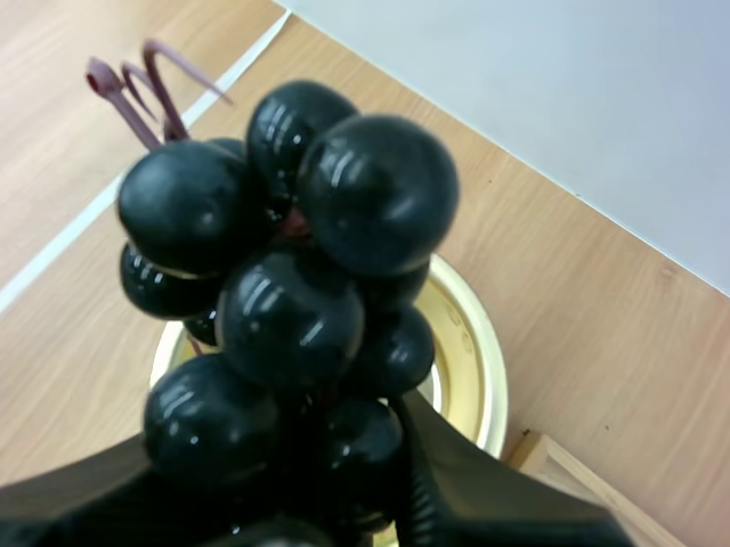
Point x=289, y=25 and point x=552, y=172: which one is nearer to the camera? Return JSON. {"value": "point x=552, y=172"}
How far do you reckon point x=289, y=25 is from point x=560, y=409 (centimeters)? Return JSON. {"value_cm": 34.1}
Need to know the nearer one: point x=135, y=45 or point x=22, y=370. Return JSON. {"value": "point x=22, y=370"}
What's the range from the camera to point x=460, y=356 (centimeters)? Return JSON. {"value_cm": 20.8}
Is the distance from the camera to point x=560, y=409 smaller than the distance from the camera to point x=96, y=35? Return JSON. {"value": true}
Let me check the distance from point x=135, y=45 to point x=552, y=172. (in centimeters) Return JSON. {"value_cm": 33.2}
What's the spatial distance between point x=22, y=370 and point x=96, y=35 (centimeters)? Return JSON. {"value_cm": 26.2}
